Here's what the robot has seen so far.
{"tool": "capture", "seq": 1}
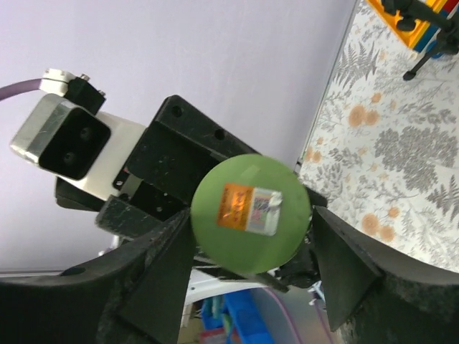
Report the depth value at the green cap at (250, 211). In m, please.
0.127
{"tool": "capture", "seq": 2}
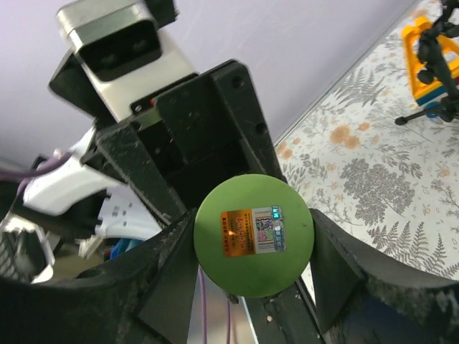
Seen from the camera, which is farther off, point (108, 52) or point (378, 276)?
point (108, 52)
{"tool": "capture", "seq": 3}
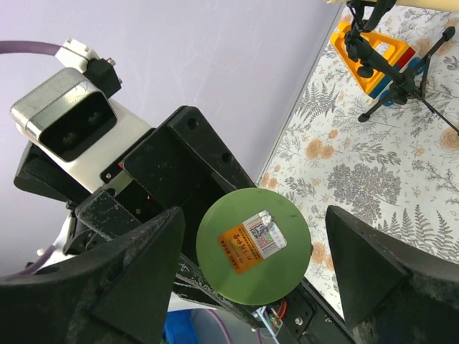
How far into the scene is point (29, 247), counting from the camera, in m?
0.715
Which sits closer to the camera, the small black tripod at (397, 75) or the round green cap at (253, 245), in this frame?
round green cap
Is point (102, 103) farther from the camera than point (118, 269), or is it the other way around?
point (102, 103)
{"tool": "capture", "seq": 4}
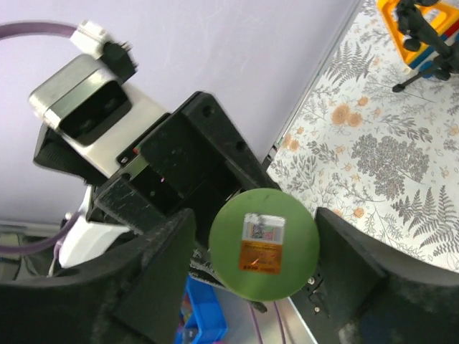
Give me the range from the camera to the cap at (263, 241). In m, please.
0.136
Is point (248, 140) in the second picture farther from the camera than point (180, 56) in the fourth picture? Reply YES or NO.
NO
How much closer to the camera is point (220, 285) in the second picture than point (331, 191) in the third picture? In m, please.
0.466
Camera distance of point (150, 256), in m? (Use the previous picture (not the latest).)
0.109
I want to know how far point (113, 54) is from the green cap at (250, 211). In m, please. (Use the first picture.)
0.612
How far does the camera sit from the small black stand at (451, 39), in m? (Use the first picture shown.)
0.388
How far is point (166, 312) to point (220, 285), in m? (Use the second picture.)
0.036
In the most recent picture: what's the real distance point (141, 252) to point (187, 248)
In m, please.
0.048
